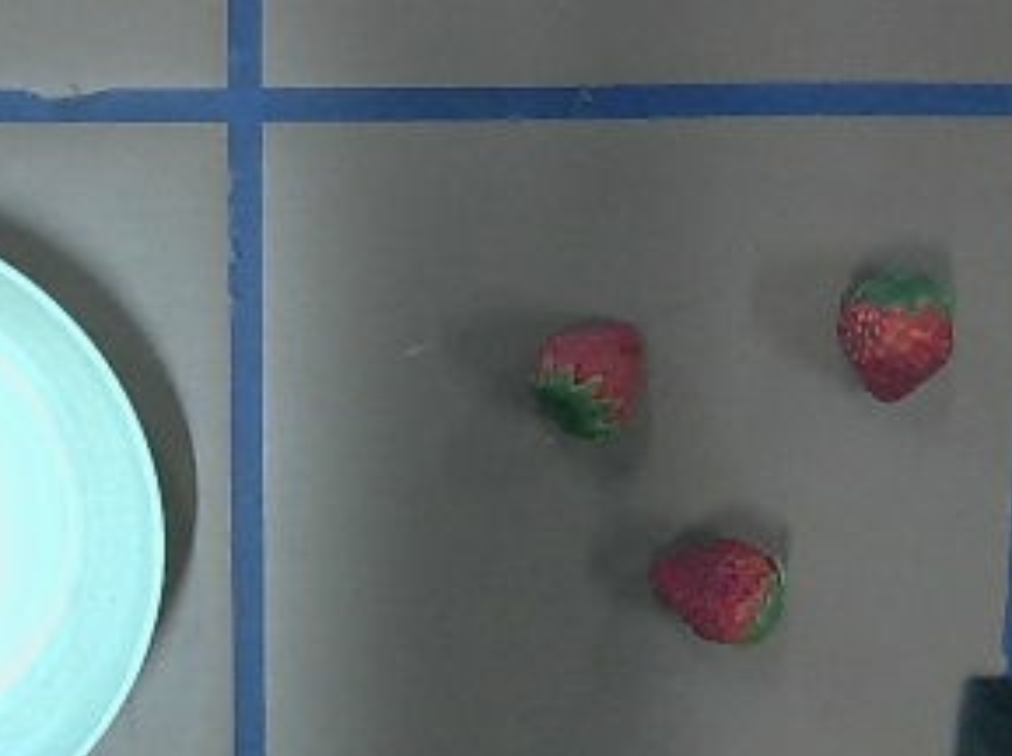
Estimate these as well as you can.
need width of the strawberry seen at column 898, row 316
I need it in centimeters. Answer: 3.0
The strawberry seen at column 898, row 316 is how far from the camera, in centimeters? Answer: 46.1
